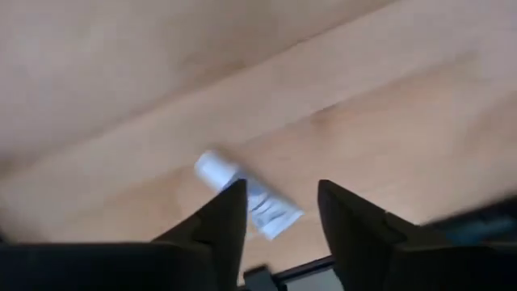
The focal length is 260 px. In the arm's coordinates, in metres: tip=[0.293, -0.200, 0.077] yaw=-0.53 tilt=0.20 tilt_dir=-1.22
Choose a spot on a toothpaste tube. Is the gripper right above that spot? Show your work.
Toothpaste tube: at (275, 212)
Going straight down, the gripper lands at: (255, 117)
Offset right in the picture ≈ 0.017 m
Offset up in the picture ≈ -0.090 m
Picture right, in the arm's axes = (cos(yaw), sin(yaw)) = (cos(-0.53), sin(-0.53)) = (0.863, -0.506)
Picture up, in the arm's axes = (-sin(yaw), cos(yaw)) = (0.506, 0.863)
Move = offset right * picture right + offset up * picture up = 0.017 * (0.863, -0.506) + (-0.090) * (0.506, 0.863) = (-0.031, -0.086) m
Goal = tip + move = (0.293, -0.200) + (-0.031, -0.086) = (0.262, -0.286) m
Length of the move = sqrt((-0.031)^2 + (-0.086)^2) = 0.091 m
Lined up (within 0.02 m)? 0.091 >= 0.02, so no
